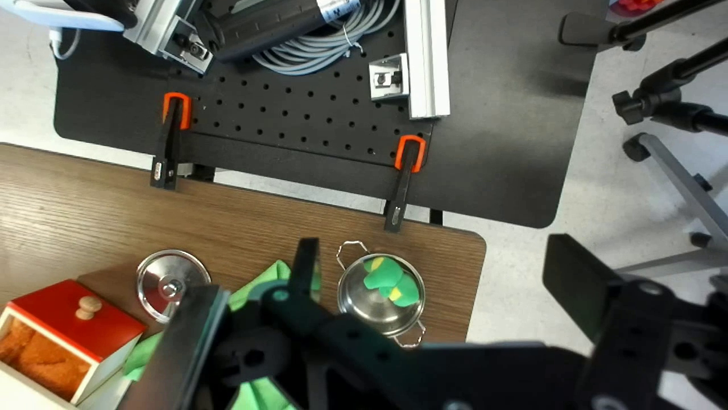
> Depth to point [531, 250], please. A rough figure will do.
119 cm
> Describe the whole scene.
A black robot gripper reaches over a brown wooden surface holding a small metal pot, a metal lid, a green cloth and a red and white box with a wooden knob. Behind it is a dark table with a perforated plate, a coiled grey cable and two orange and black clamps. A pale floor and some stand legs are visible to the right.
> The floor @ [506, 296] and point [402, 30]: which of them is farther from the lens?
the floor @ [506, 296]
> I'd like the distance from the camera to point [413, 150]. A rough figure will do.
46 cm
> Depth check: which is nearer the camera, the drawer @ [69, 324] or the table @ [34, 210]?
the drawer
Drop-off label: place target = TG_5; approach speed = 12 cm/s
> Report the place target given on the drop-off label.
The place target is TG_5.
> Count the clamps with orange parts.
Two clamps
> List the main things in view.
There is a metal pot, a metal lid, a green cloth, a red and white box, two clamps, a coiled cable, metal rails and a black gripper.
